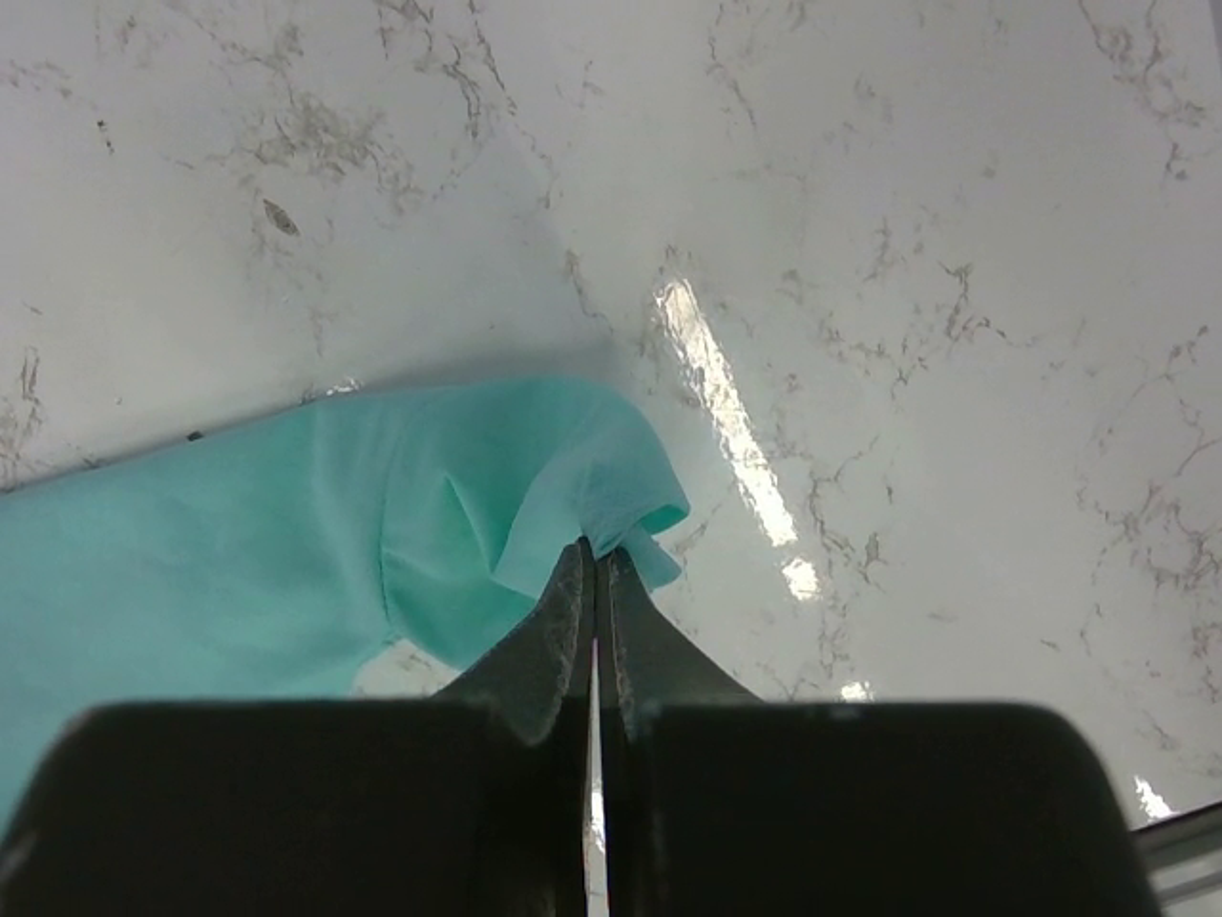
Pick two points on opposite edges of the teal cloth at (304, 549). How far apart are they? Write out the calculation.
Actual span ≈ 9.9 cm
Opposite edges: (260, 420), (350, 684)
Span in the image = √((350 − 260)² + (684 − 420)²) = 279 px
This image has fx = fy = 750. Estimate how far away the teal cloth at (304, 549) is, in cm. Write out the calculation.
Distance from the camera = focal length × actual span ÷ span in the image = 750 × 9.9 ÷ 279 = 26.6 cm
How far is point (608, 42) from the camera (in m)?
0.217
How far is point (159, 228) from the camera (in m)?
0.231
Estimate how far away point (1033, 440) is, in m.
0.256
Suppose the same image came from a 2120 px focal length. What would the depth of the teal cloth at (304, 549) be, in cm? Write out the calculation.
Distance from the camera = focal length × actual span ÷ span in the image = 2120 × 9.9 ÷ 279 = 75.2 cm
